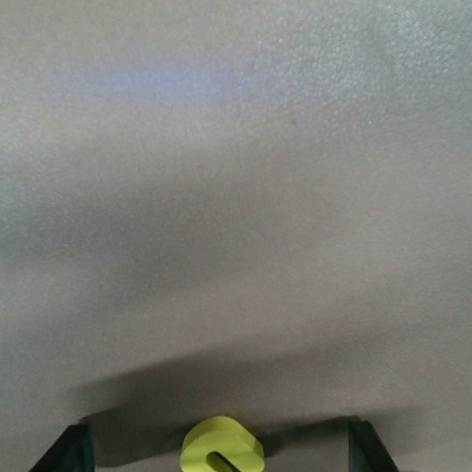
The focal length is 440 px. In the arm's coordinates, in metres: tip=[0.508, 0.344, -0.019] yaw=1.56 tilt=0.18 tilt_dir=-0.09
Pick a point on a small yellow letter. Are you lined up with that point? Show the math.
Small yellow letter: pixel (221, 456)
Going straight down, the gripper lands at: (221, 428)
Offset right in the picture ≈ 0.001 m
Offset up in the picture ≈ 0.000 m
Picture right, in the arm's axes = (cos(yaw), sin(yaw)) = (cos(1.56), sin(1.56)) = (0.011, 1.000)
Picture up, in the arm's axes = (-sin(yaw), cos(yaw)) = (-1.000, 0.011)
Move = offset right × picture right + offset up × picture up = 0.001 × (0.011, 1.000) + 0.000 × (-1.000, 0.011) = (0.000, 0.001) m
Target = tip + move = (0.508, 0.344) + (0.000, 0.001) = (0.508, 0.345) m
Length of the move = √(0.000² + 0.001²) = 0.001 m
Lined up (within 0.02 m)? 0.001 < 0.02, so yes
